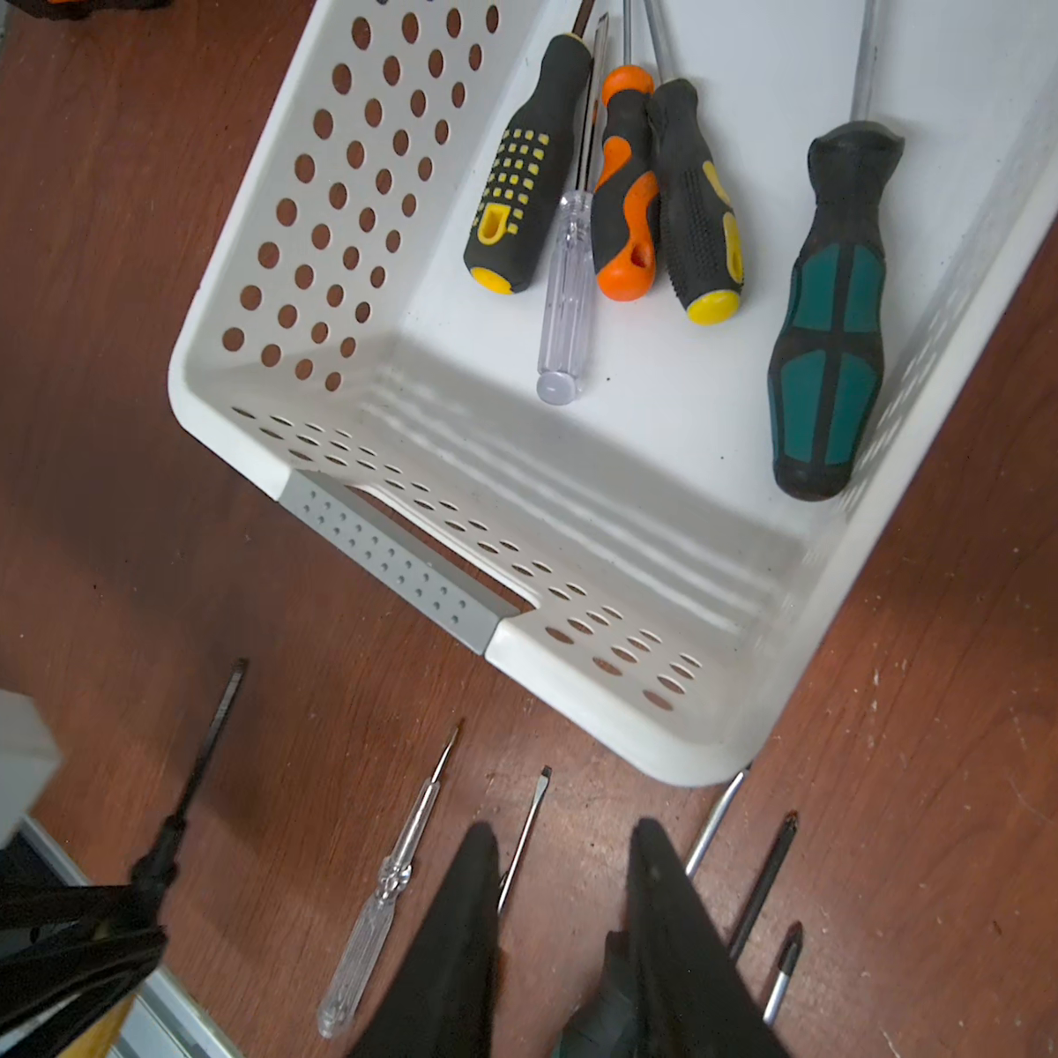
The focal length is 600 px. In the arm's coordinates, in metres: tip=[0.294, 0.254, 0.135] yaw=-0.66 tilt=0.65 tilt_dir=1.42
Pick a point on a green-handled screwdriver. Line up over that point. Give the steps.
Green-handled screwdriver: pixel (829, 350)
Spot straight below the gripper: (624, 774)
Gap right in the picture ~ 0.049 m
Gap up in the picture ~ 0.101 m
Picture right, in the arm's axes = (cos(yaw), sin(yaw)) = (cos(-0.66), sin(-0.66)) = (0.790, -0.613)
Picture up, in the arm's axes = (-sin(yaw), cos(yaw)) = (0.613, 0.790)
Move = gap right * picture right + gap up * picture up = 0.049 * (0.790, -0.613) + 0.101 * (0.613, 0.790) = (0.101, 0.050) m
New position = tip + move = (0.294, 0.254) + (0.101, 0.050) = (0.395, 0.304) m
Length of the move = sqrt(0.101**2 + 0.050**2) = 0.113 m
Lined up before moving (within 0.02 m)? 0.113 >= 0.02, so no
